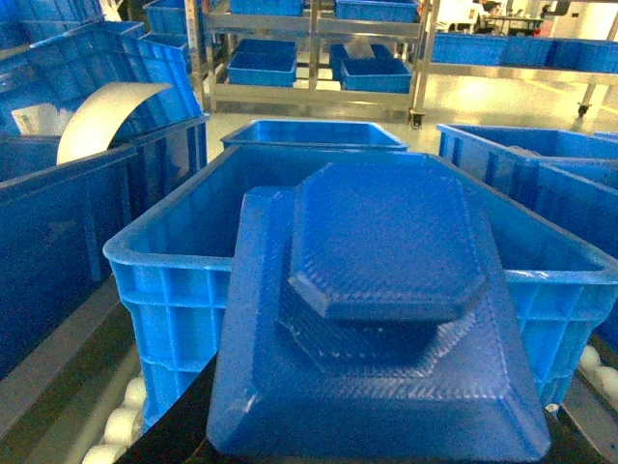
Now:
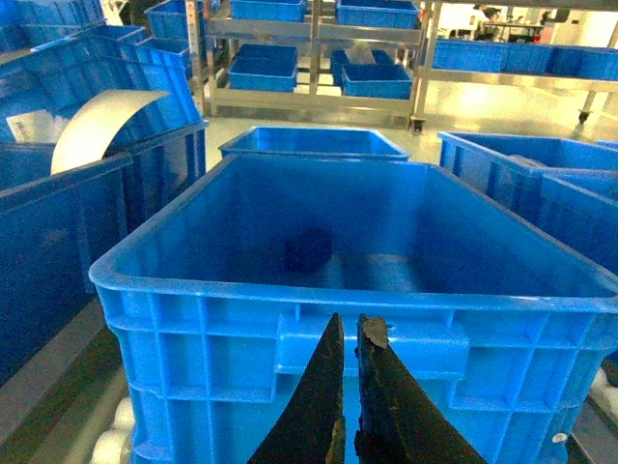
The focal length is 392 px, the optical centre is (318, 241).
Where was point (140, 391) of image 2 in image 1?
[151, 365]
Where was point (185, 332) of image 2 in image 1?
[195, 305]
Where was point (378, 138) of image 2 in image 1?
[377, 130]
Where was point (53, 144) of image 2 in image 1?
[58, 136]
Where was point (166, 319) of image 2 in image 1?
[176, 293]
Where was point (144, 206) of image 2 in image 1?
[147, 198]
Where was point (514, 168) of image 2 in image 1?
[511, 158]
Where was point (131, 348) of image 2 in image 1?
[143, 322]
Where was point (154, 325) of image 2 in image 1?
[166, 299]
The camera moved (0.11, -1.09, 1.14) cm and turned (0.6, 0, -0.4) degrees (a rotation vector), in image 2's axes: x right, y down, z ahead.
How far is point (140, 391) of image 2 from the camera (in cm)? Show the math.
Match in image 1: (151, 365)
Lens distortion: small
Without the rotation = (151, 365) rotated by (-0.6, 0, 0.4) degrees = (150, 368)
Parallax in y = 368 − 391 = -23 px
Pixels from centre = 368 − 241 = 127 px
Depth = (focal length × move down − pixels from centre × move ahead) ÷ parallax = (392 × (-1.09) − 127 × 1.14) ÷ (-23) = (-427.28 − 144.78) ÷ (-23) = -572.06 ÷ (-23) = 24.9 cm
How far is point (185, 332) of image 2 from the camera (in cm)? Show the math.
Match in image 1: (195, 305)
Lens distortion: small
Without the rotation = (195, 305) rotated by (-0.6, 0, 0.4) degrees = (194, 308)
Parallax in y = 308 − 332 = -24 px
Pixels from centre = 308 − 241 = 67 px
Depth = (focal length × move down − pixels from centre × move ahead) ÷ parallax = (392 × (-1.09) − 67 × 1.14) ÷ (-24) = (-427.28 − 76.38) ÷ (-24) = -503.66 ÷ (-24) = 21.0 cm
